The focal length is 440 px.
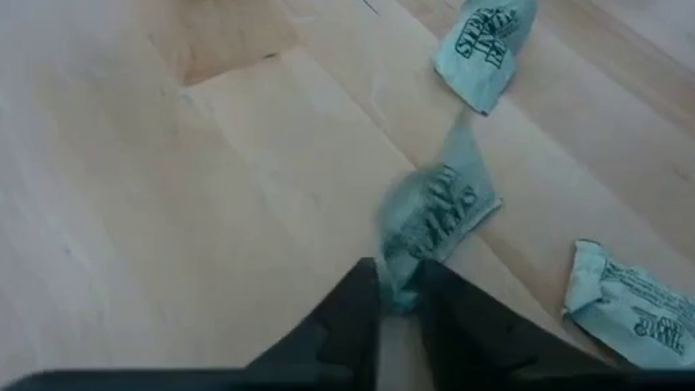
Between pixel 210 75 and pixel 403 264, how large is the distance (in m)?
0.09

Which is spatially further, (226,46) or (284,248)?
(226,46)

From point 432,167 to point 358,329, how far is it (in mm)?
73

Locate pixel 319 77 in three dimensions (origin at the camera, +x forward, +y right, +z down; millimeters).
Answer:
(147, -9, -39)

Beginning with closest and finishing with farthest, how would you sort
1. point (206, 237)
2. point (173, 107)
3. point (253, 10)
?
point (206, 237), point (173, 107), point (253, 10)

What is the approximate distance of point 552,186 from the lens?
0.13m

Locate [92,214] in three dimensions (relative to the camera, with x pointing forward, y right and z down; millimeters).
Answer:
(115, -66, 5)

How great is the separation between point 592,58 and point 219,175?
0.473 ft

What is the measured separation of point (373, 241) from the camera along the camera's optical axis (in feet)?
0.38

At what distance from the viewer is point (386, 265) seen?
0.11 metres

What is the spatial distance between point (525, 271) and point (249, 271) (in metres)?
0.07

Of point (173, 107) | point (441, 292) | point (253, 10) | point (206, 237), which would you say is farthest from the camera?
point (253, 10)

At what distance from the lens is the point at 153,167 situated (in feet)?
0.41

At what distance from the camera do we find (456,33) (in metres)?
0.15

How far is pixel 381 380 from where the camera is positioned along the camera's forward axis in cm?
9.8

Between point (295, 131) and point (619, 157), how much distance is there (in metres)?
0.10

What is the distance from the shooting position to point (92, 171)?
12.1 centimetres

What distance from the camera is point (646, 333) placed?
0.330 ft

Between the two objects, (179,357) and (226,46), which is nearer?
(179,357)

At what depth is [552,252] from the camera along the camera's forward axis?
0.12m

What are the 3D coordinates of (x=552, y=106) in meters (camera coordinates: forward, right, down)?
(0.150, 0.071, -0.031)

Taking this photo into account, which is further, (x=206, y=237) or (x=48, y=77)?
(x=48, y=77)

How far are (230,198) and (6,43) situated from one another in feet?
0.31
